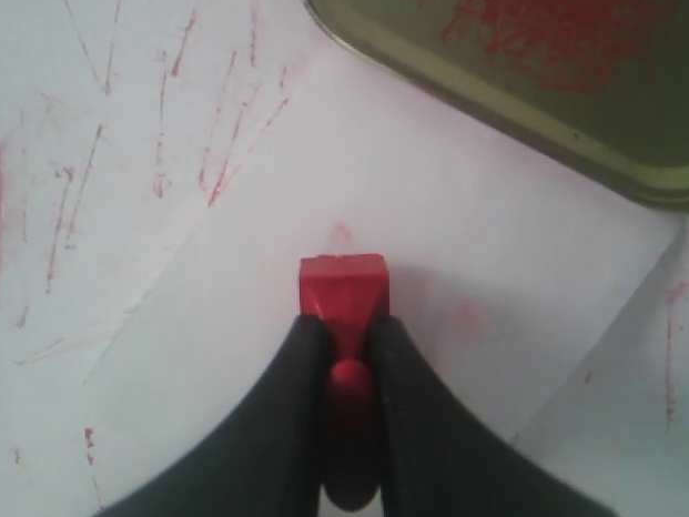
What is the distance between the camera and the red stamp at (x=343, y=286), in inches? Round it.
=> About 5 inches
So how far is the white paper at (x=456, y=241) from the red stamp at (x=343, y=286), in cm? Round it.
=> About 5 centimetres
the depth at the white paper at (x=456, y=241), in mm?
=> About 157 millimetres
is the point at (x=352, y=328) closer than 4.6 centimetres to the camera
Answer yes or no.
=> No
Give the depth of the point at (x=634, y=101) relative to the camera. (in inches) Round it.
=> About 6 inches
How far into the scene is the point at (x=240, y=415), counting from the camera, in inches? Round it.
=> About 3 inches
